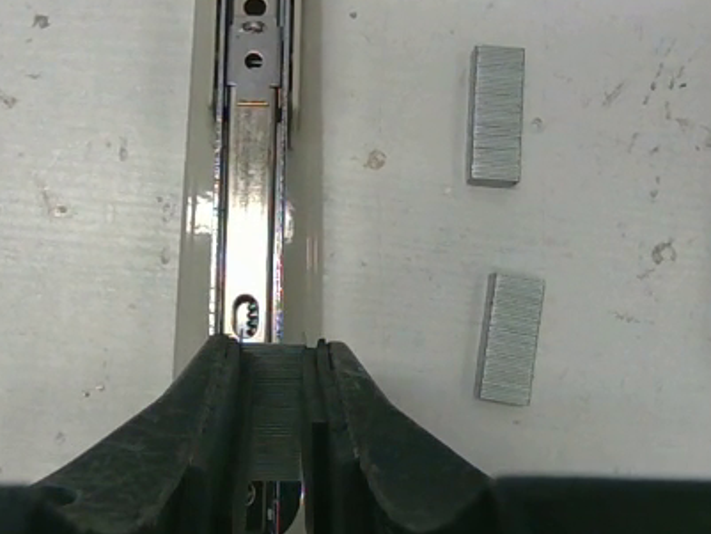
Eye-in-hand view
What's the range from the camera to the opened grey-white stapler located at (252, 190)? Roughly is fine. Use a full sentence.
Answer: Looking through the camera, the opened grey-white stapler located at (252, 190) is about 7 inches away.
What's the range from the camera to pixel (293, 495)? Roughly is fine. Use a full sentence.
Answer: Looking through the camera, pixel (293, 495) is about 6 inches away.
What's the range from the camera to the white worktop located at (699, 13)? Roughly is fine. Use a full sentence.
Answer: Looking through the camera, the white worktop located at (699, 13) is about 8 inches away.
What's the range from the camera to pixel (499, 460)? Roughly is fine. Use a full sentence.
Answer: Looking through the camera, pixel (499, 460) is about 8 inches away.
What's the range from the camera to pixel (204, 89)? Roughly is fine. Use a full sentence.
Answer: Looking through the camera, pixel (204, 89) is about 8 inches away.
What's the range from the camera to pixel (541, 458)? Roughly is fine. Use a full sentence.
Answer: Looking through the camera, pixel (541, 458) is about 8 inches away.
